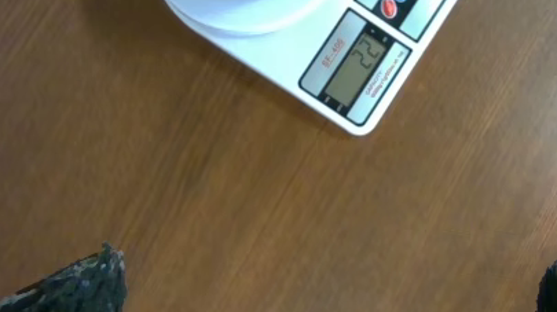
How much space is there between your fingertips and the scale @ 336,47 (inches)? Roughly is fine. 9 inches
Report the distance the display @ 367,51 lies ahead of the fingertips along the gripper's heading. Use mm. 240 millimeters
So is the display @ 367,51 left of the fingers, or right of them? right
